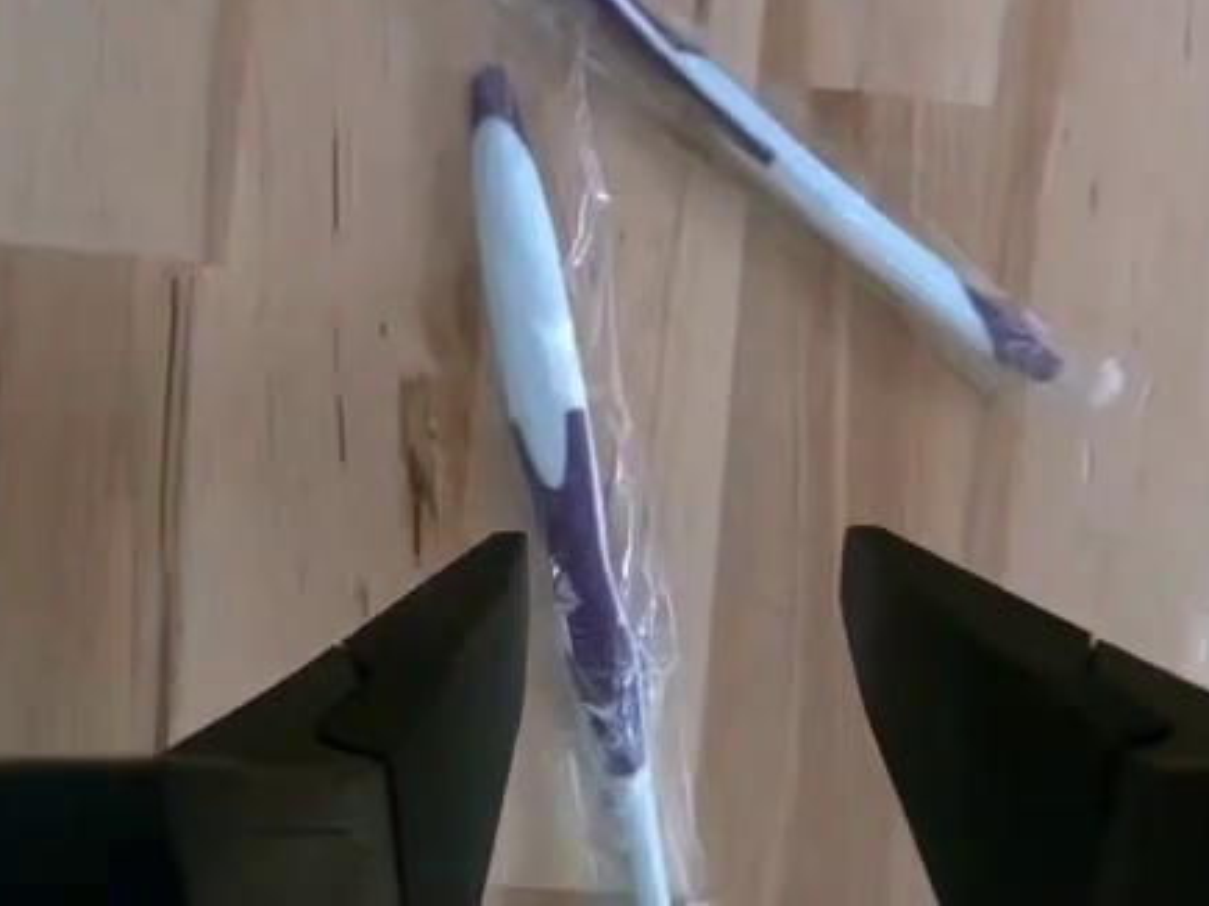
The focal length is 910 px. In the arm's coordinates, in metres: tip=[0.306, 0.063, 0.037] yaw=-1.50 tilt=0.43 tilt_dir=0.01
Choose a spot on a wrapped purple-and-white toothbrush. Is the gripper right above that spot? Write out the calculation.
Wrapped purple-and-white toothbrush: pixel (543, 409)
Spot straight below the gripper: (672, 532)
Offset right in the image ≈ -0.021 m
Offset up in the image ≈ 0.020 m
Image right, in the arm's axes = (cos(yaw), sin(yaw)) = (cos(-1.50), sin(-1.50)) = (0.071, -0.997)
Image up, in the arm's axes = (-sin(yaw), cos(yaw)) = (0.997, 0.071)
Move = offset right × image right + offset up × image up = -0.021 × (0.071, -0.997) + 0.020 × (0.997, 0.071) = (0.018, 0.022) m
Target = tip + move = (0.306, 0.063) + (0.018, 0.022) = (0.324, 0.085) m
Distance to move = √(0.018² + 0.022²) = 0.028 m
Lined up (within 0.02 m)? 0.028 ≥ 0.02, so no
